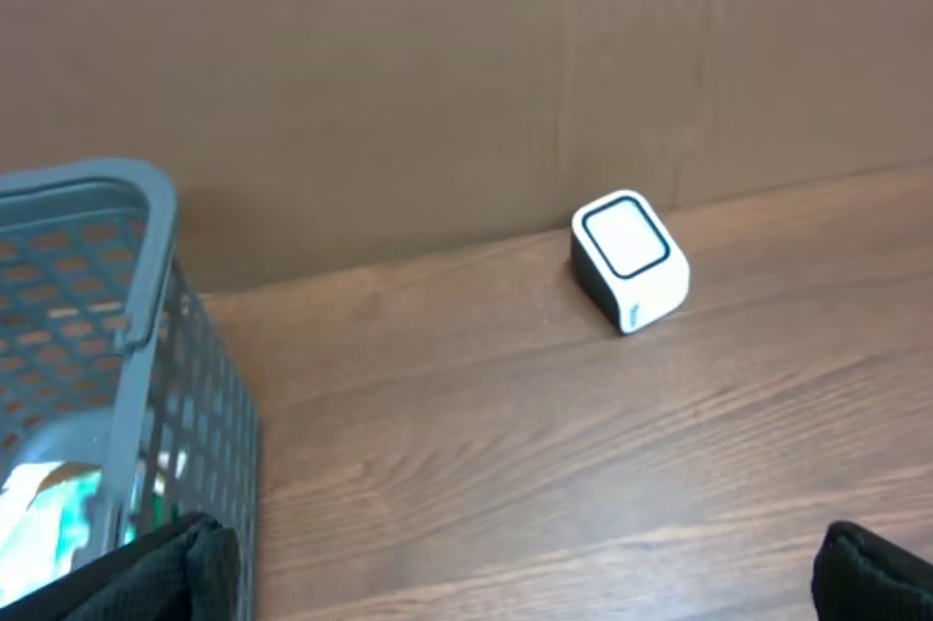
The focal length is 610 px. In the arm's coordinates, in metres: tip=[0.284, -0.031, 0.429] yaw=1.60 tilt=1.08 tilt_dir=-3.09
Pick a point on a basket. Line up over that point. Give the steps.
Basket: at (144, 197)
Where the gripper would land: below the image
Gap right in the image ≈ -0.247 m
Gap up in the image ≈ 0.267 m
Image right, in the arm's axes = (cos(yaw), sin(yaw)) = (cos(1.60), sin(1.60)) = (-0.029, 1.000)
Image up, in the arm's axes = (-sin(yaw), cos(yaw)) = (-1.000, -0.029)
Move = gap right × image right + gap up × image up = -0.247 × (-0.029, 1.000) + 0.267 × (-1.000, -0.029) = (-0.260, -0.255) m
Goal = tip + move = (0.284, -0.031) + (-0.260, -0.255) = (0.024, -0.286) m
Length of the move = √((-0.260)² + (-0.255)²) = 0.364 m
Lined up already (within 0.02 m)? 0.364 ≥ 0.02, so no
